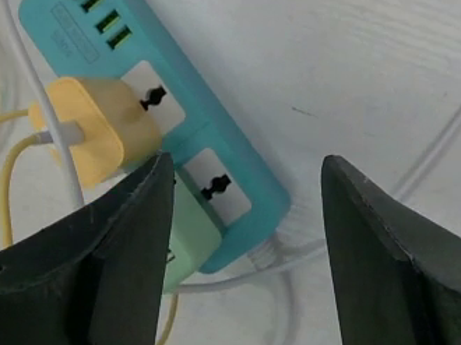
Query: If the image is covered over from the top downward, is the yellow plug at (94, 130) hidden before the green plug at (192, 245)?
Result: yes
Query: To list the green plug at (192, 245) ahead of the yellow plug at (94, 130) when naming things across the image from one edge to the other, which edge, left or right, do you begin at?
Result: right
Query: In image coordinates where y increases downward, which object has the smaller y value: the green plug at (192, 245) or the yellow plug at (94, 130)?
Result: the yellow plug
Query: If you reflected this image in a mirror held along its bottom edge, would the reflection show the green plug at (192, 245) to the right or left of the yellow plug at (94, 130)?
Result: right
